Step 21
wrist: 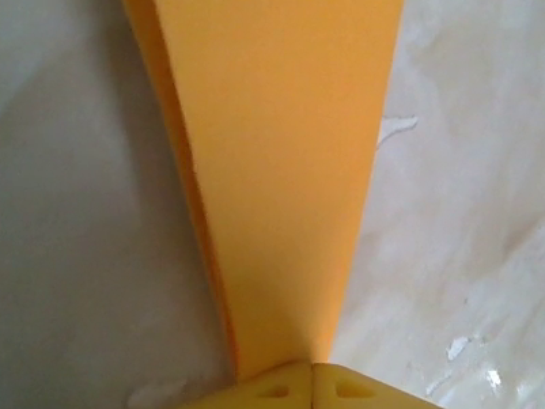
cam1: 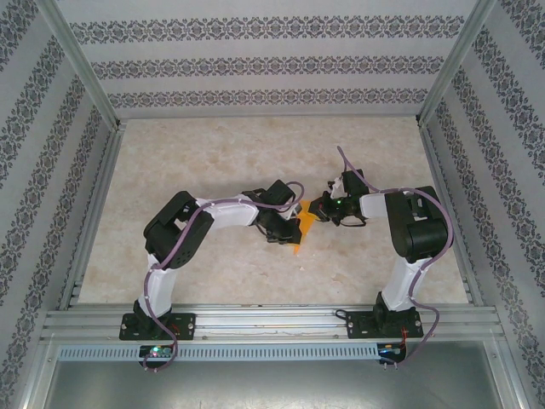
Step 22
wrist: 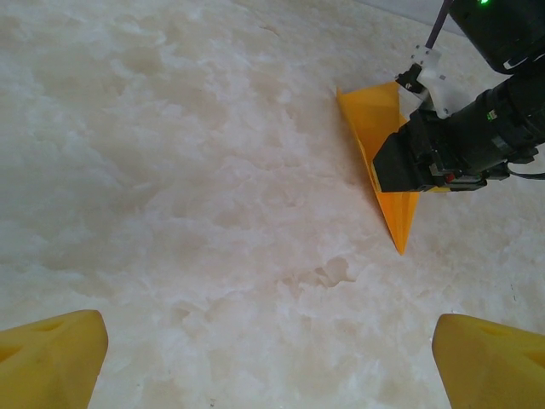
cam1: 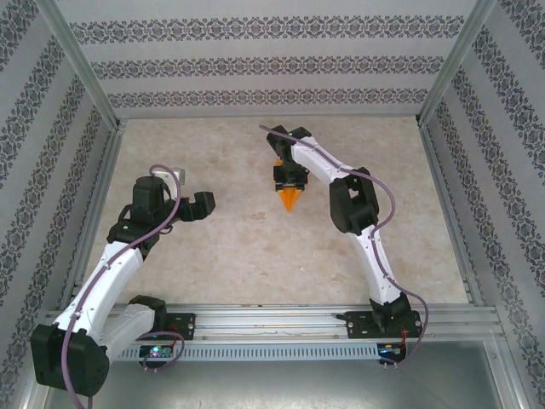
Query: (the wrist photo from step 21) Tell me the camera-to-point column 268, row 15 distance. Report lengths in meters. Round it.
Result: approx. 0.06 m
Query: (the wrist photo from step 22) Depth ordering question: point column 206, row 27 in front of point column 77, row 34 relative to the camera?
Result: nope
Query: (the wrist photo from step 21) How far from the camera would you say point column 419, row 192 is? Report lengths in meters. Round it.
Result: approx. 0.10 m
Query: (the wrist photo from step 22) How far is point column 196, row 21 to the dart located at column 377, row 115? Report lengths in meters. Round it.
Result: approx. 0.23 m
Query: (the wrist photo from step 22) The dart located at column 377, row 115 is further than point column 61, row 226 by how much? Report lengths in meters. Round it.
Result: approx. 0.15 m
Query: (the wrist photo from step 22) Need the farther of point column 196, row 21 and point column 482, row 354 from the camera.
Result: point column 196, row 21
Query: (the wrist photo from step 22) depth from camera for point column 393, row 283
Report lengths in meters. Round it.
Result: approx. 0.35 m
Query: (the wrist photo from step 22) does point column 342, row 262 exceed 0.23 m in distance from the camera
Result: yep
